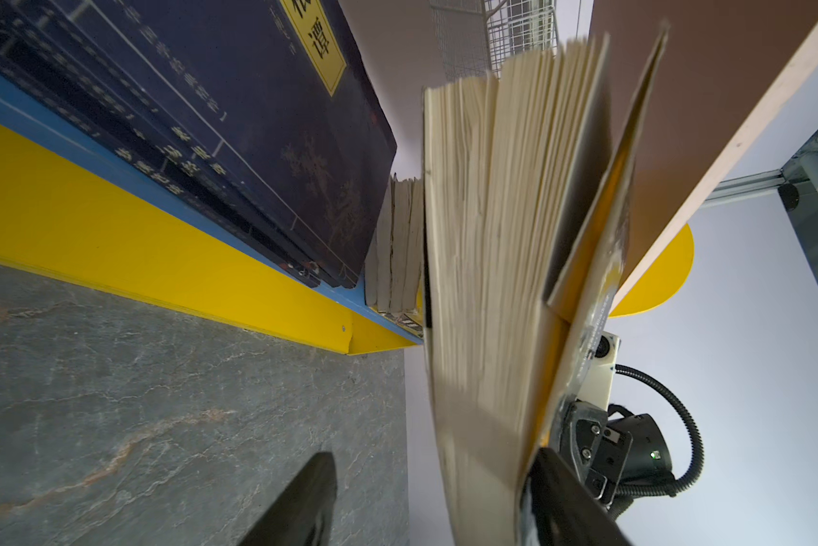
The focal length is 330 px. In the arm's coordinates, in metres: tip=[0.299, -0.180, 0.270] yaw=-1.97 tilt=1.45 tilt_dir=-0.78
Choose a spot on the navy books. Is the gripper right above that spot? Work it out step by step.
Navy books: at (239, 140)
Spot straight below the gripper: left of the image
Offset right in the image ≈ -0.056 m, after correcting for the viewing angle (in raw pixels, the point is right of the landing spot)
Offset up in the image ≈ 0.120 m
Image right, in the arm's axes = (cos(yaw), sin(yaw)) = (cos(-1.97), sin(-1.97)) = (-0.389, -0.921)
Image up, in the arm's axes = (-sin(yaw), cos(yaw)) = (0.921, -0.389)
Move = offset right * image right + offset up * image up = -0.056 * (-0.389, -0.921) + 0.120 * (0.921, -0.389) = (0.132, 0.005) m
New position = tip + move = (0.299, -0.180) + (0.132, 0.005) = (0.431, -0.175) m
Length of the move = sqrt(0.132^2 + 0.005^2) = 0.132 m
Lined up (within 0.02 m)? 0.132 >= 0.02, so no
